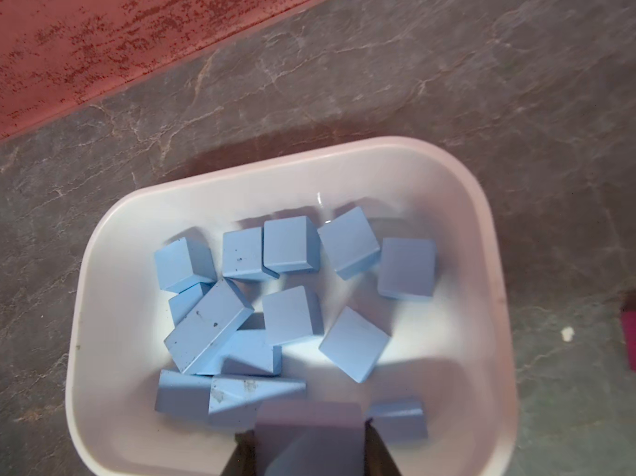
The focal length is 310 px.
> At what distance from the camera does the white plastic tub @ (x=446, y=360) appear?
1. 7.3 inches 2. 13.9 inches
1
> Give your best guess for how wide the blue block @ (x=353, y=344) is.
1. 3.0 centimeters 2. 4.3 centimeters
1
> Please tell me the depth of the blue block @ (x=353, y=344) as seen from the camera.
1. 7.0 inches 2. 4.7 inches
1
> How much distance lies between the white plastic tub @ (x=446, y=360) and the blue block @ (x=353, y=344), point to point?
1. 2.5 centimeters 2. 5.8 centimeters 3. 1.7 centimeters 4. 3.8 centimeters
2
